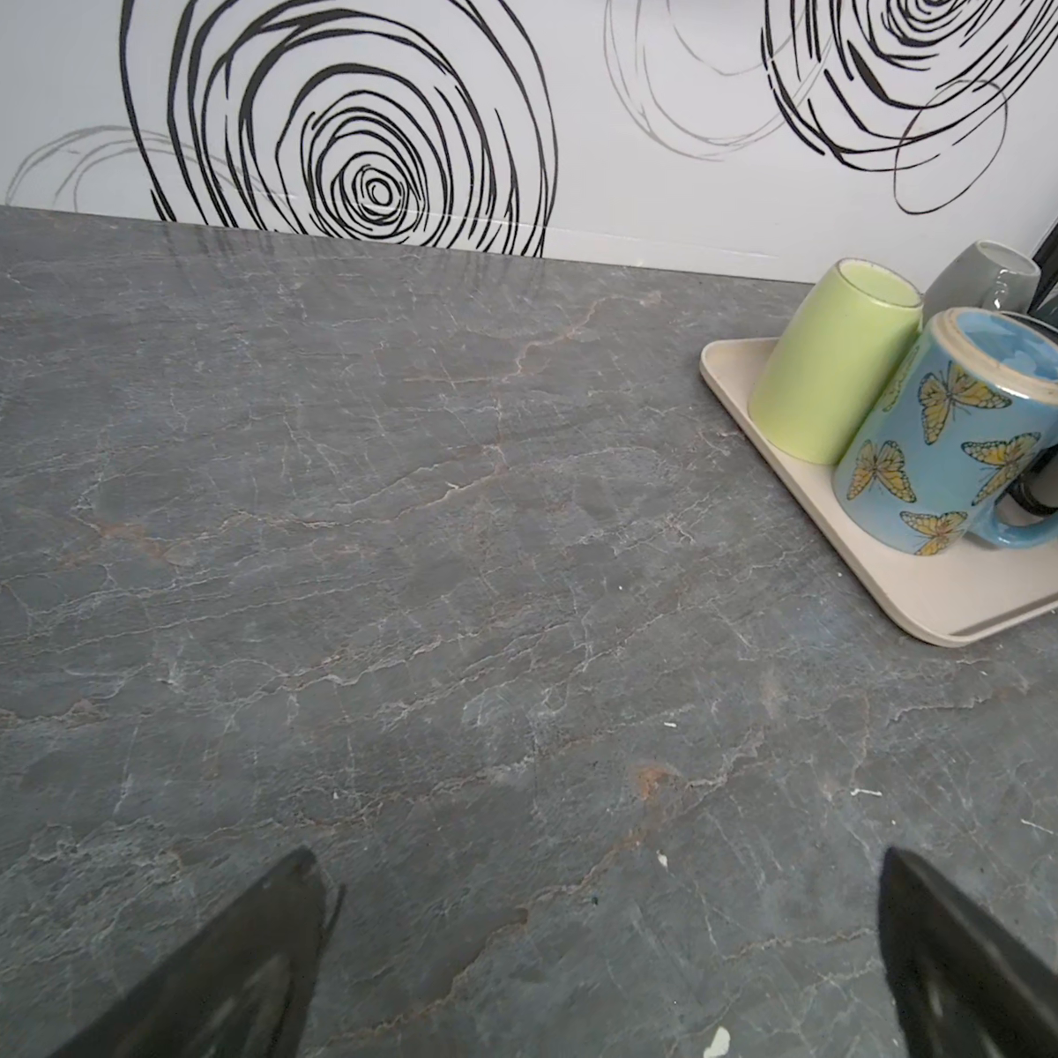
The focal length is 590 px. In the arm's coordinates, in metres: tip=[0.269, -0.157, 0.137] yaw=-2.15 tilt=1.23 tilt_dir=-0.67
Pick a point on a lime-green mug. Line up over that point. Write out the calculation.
Lime-green mug: at (827, 368)
Going straight down, the gripper lands at: (502, 999)
Offset right in the image: about 0.163 m
Offset up in the image: about 0.301 m
Image right, in the arm's axes = (cos(yaw), sin(yaw)) = (cos(-2.15), sin(-2.15)) = (-0.547, -0.837)
Image up, in the arm's axes = (-sin(yaw), cos(yaw)) = (0.837, -0.547)
Move = offset right * image right + offset up * image up = 0.163 * (-0.547, -0.837) + 0.301 * (0.837, -0.547) = (0.163, -0.301) m
Goal = tip + move = (0.269, -0.157) + (0.163, -0.301) = (0.432, -0.458) m
Length of the move = sqrt(0.163^2 + (-0.301)^2) = 0.342 m
Already lined up (within 0.02 m)? 0.342 >= 0.02, so no
